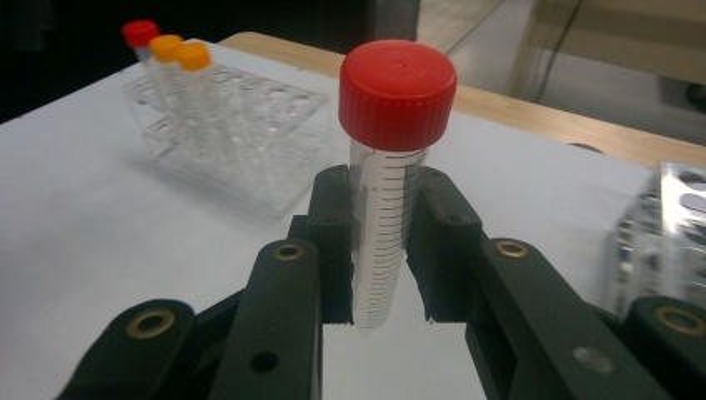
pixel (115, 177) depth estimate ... 12.9 inches
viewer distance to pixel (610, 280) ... 9.4 inches
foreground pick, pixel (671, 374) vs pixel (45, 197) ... Pixel (671, 374)
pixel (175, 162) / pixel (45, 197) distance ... 4.2 inches
